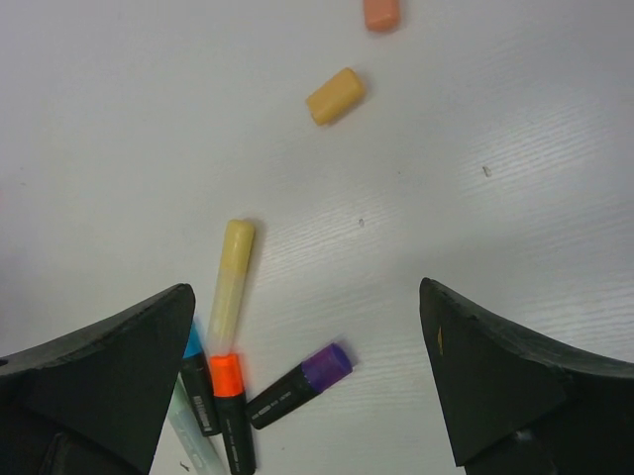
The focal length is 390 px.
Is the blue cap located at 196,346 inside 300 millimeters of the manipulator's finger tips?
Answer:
Yes.
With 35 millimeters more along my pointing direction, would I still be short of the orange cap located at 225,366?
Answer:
Yes.
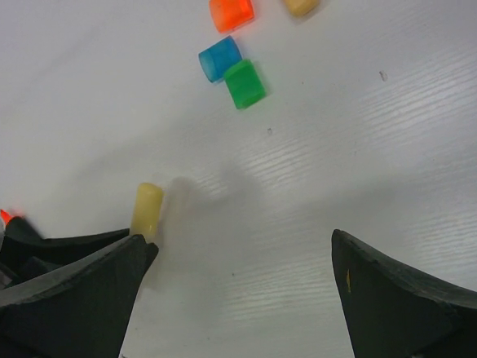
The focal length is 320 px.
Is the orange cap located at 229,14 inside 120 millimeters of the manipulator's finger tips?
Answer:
No.
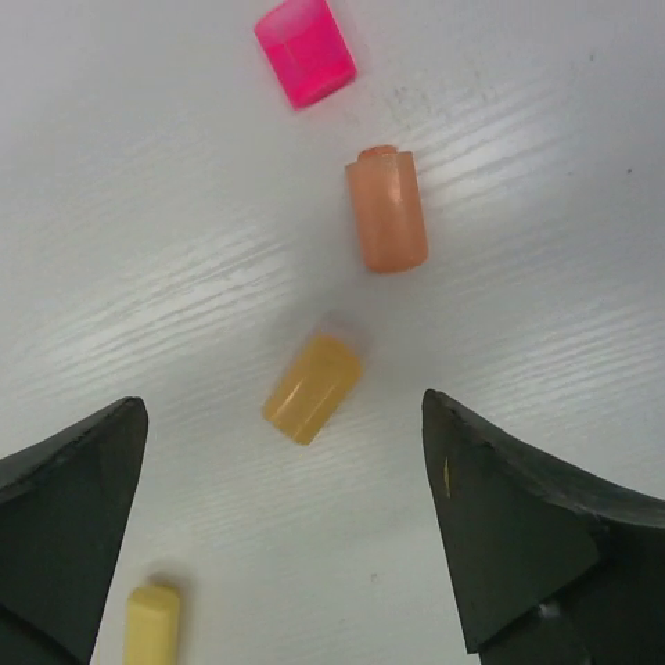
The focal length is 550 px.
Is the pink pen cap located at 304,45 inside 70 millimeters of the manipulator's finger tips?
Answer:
No.
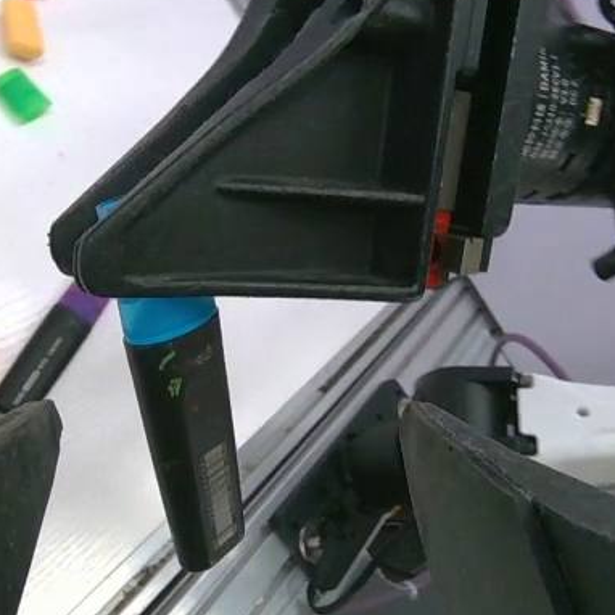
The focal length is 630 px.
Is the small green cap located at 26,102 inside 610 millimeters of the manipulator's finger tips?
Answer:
Yes.
